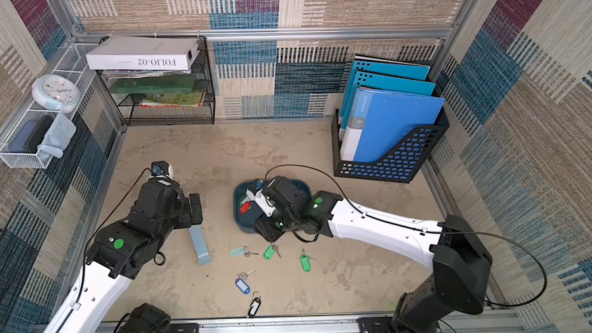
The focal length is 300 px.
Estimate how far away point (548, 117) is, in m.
0.673
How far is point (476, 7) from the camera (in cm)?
88.2
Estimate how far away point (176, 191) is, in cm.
53.7
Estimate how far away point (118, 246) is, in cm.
46.1
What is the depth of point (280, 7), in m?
0.912
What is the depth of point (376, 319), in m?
0.770
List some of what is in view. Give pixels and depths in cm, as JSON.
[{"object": "green book on shelf", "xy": [177, 83], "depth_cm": 102.6}, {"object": "black mesh file holder", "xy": [400, 164], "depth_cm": 97.4}, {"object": "white folio box", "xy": [154, 52], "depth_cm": 83.2}, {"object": "round white clock", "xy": [55, 91], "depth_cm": 76.3}, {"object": "blue clip file folder", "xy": [381, 120], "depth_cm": 89.1}, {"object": "black wire shelf rack", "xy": [142, 97], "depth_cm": 104.3}]
